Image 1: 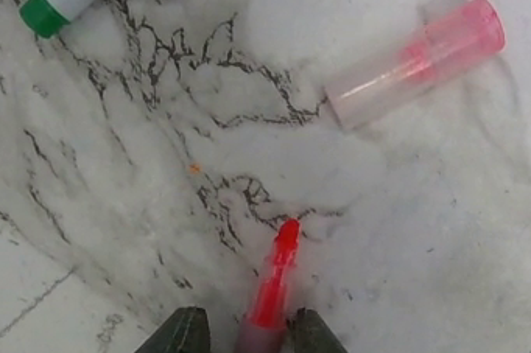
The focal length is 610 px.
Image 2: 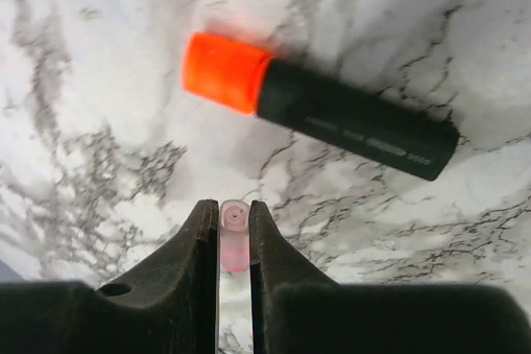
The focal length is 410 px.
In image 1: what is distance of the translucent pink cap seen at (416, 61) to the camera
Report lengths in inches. 5.5
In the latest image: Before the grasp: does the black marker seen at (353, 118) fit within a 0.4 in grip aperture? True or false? False.
